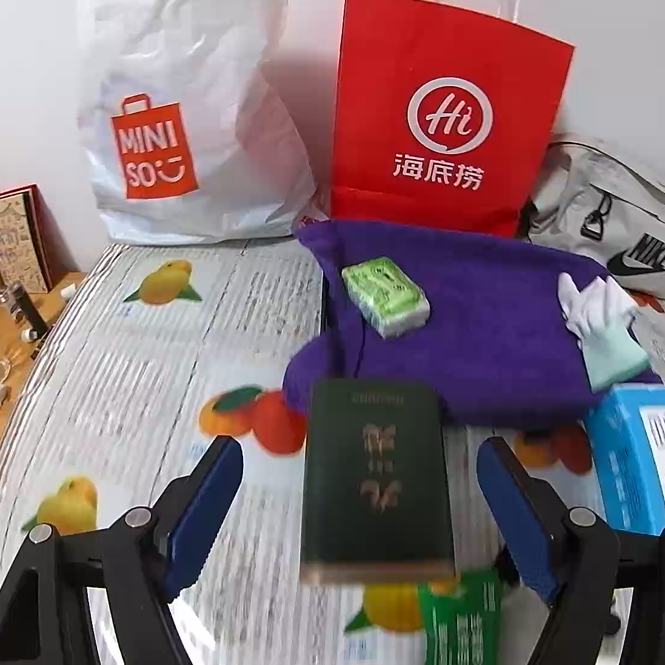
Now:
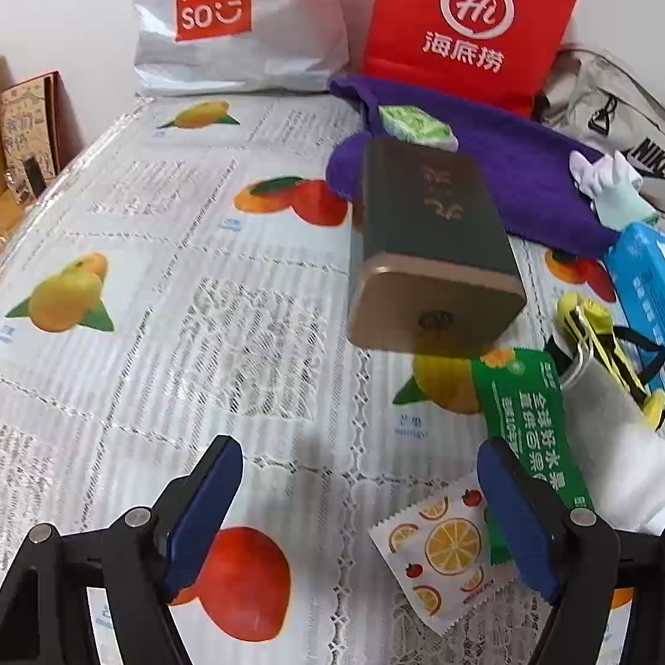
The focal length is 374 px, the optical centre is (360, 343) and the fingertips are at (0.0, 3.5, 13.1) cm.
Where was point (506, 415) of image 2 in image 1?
[440, 642]
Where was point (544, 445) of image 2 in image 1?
[473, 661]
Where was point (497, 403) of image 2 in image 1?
[435, 630]
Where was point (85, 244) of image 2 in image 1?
[73, 461]
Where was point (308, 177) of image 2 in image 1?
[268, 386]
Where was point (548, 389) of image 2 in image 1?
[487, 610]
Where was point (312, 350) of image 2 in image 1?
[276, 590]
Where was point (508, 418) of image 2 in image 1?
[442, 644]
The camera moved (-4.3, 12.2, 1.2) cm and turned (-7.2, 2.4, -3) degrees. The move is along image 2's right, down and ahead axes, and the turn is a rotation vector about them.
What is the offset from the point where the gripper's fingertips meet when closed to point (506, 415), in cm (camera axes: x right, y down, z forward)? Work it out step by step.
Match in image 1: (440, 642)
Lens distortion: too large to triangulate
Estimated depth ≈ 18.2 cm
Right of the camera ≈ 7.6 cm
Down from the camera ≈ 3.7 cm
Offset = (right, down, depth) - fingertips = (7.6, 3.7, 18.2) - (0.0, 3.5, 13.1) = (7.6, 0.2, 5.1) cm
Between the fingers? no
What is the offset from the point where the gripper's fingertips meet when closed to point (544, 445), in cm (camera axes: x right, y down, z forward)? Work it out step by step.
Match in image 1: (473, 661)
Lens distortion: too large to triangulate
Estimated depth ≈ 17.1 cm
Right of the camera ≈ 9.5 cm
Down from the camera ≈ 5.3 cm
Offset = (right, down, depth) - fingertips = (9.5, 5.3, 17.1) - (0.0, 3.5, 13.1) = (9.5, 1.8, 4.0) cm
Between the fingers? no
